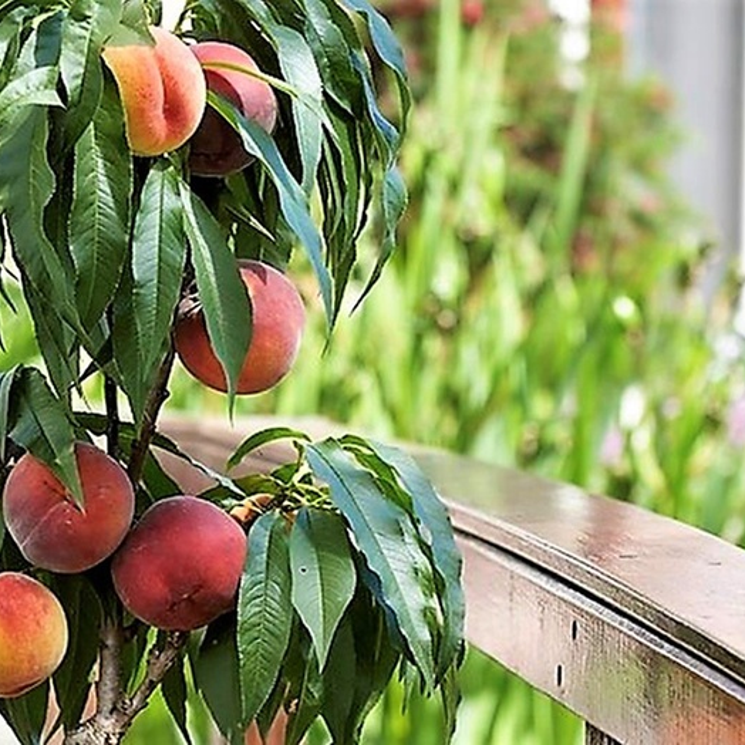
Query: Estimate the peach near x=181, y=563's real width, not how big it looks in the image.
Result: Approximately 7 centimeters.
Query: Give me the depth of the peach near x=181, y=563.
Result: Approximately 157 centimeters.
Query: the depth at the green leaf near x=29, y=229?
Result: Approximately 150 centimeters.
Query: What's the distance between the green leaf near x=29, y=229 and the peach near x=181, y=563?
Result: Approximately 20 centimeters.
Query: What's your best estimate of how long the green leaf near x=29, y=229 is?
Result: Approximately 14 centimeters.
